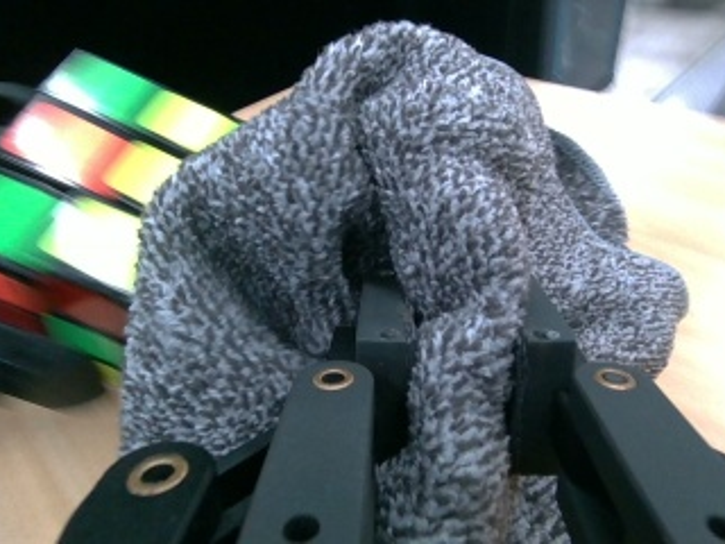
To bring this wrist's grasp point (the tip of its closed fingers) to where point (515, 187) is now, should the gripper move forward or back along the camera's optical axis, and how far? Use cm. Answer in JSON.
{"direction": "back", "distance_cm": 2.1}

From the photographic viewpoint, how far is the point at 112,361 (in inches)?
4.77

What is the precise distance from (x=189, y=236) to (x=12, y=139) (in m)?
0.10

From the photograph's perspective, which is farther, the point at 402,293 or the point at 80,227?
the point at 80,227

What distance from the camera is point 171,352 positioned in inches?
3.44

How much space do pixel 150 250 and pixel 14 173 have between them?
9.0 cm

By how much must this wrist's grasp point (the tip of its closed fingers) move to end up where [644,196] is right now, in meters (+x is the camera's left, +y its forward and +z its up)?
(-0.182, 0.223, 0.061)

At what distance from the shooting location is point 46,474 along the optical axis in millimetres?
239

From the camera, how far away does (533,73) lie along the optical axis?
1372mm

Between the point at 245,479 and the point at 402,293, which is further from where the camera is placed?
the point at 402,293

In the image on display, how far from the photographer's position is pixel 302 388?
0.07 metres

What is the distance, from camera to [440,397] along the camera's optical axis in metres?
0.07

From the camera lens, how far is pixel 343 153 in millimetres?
86

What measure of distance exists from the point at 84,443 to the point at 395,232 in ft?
0.76

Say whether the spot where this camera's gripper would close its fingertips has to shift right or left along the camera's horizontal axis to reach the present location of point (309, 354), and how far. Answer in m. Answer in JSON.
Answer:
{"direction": "left", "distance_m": 0.028}

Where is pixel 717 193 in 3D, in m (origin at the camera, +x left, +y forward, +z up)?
(-0.249, 0.324, 0.055)

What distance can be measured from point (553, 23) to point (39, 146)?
1.52m

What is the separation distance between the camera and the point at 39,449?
250 mm

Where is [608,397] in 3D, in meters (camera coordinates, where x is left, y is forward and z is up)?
(-0.034, 0.064, -0.017)

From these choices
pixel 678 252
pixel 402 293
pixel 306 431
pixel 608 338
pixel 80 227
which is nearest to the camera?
pixel 306 431

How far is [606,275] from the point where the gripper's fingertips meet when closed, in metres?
0.05

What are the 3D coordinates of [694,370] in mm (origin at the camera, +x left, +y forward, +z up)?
(-161, 225, -48)

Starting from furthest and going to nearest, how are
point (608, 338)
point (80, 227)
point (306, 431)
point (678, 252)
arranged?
1. point (678, 252)
2. point (80, 227)
3. point (608, 338)
4. point (306, 431)

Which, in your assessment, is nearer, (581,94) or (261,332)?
(261,332)

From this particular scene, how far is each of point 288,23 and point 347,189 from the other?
116.4 cm

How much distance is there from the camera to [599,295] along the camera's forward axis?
120 mm

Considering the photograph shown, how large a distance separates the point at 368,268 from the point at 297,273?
14mm
